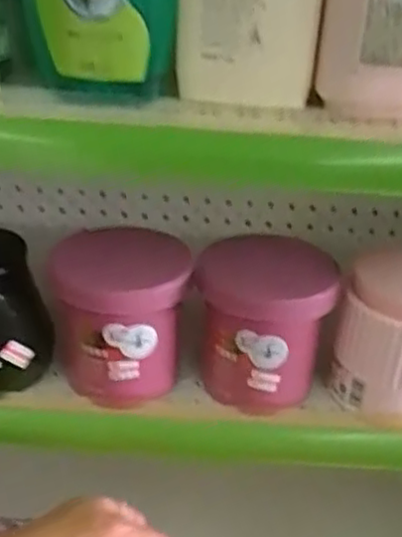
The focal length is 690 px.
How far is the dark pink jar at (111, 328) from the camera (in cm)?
56.4
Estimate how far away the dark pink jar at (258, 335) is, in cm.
56.1
